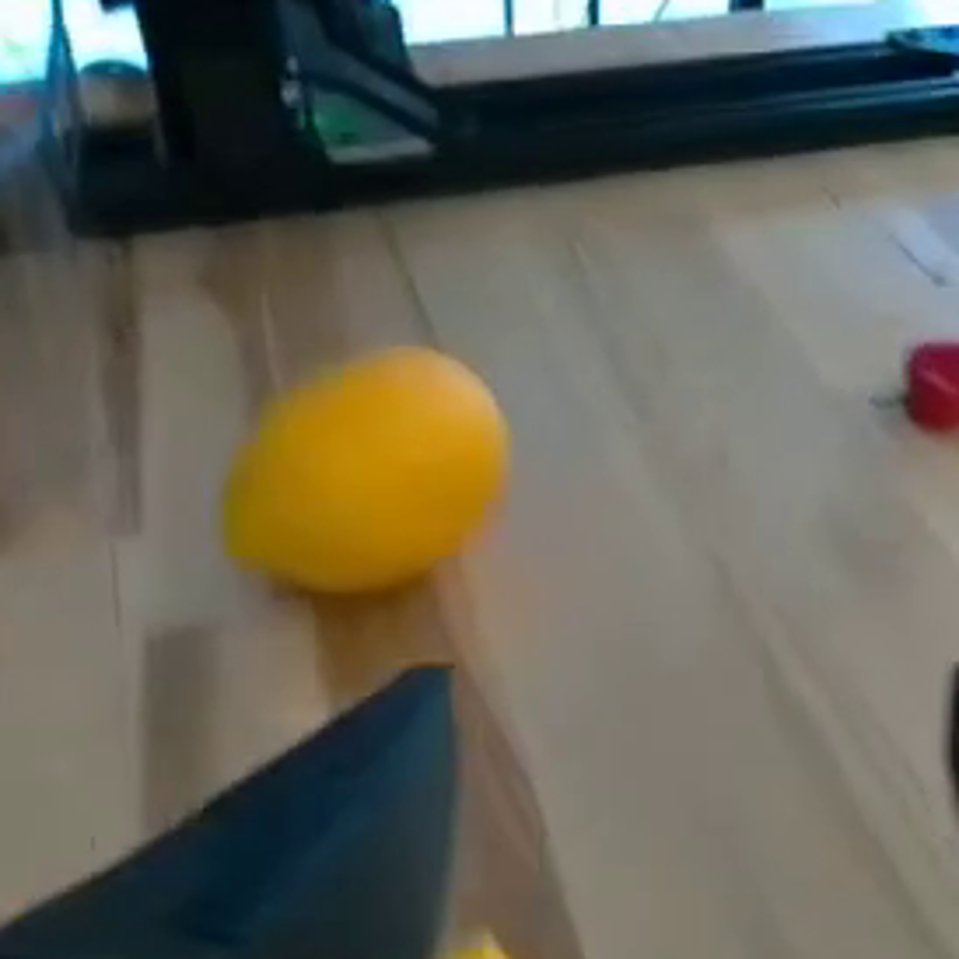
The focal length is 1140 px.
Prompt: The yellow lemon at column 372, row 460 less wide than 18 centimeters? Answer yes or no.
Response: yes

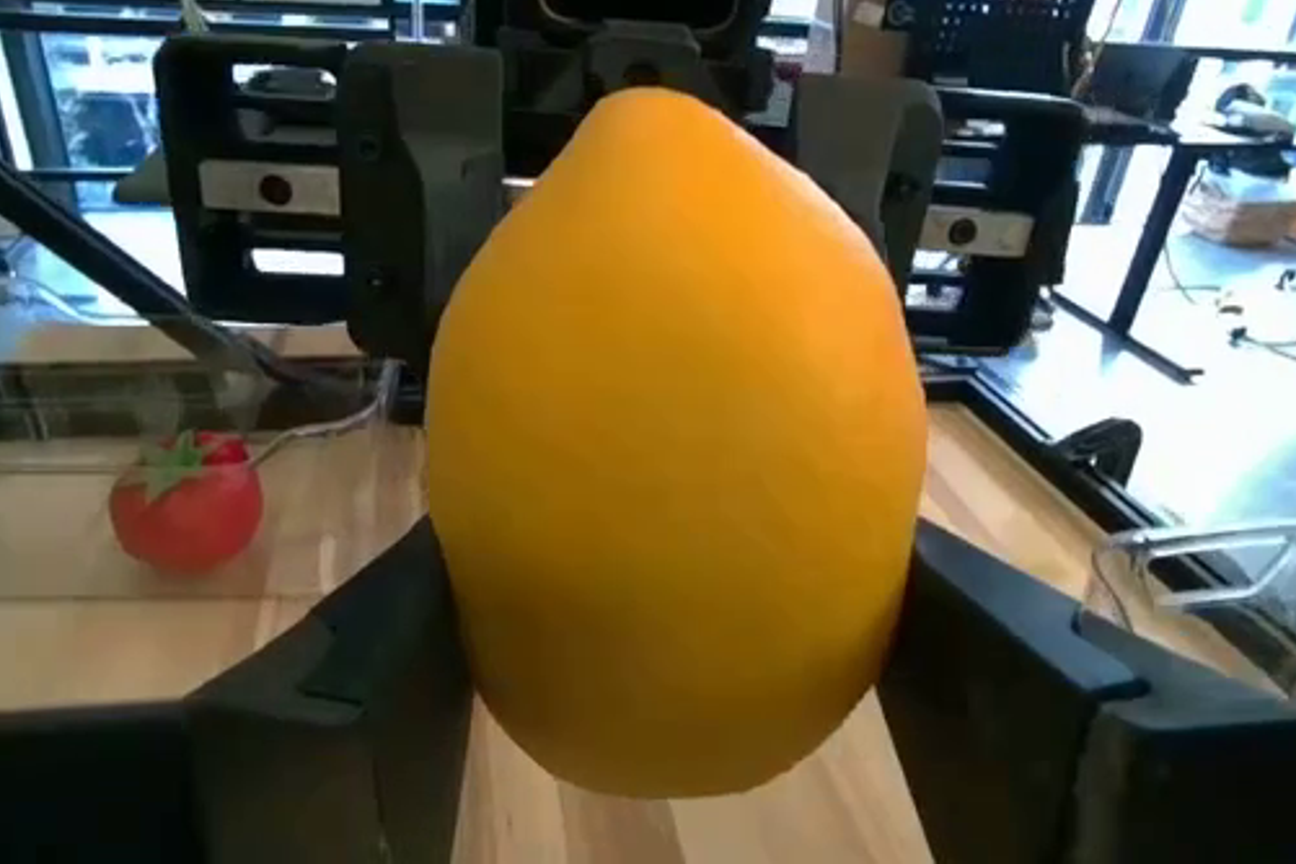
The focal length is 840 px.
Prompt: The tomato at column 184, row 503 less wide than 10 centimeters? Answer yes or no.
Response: yes

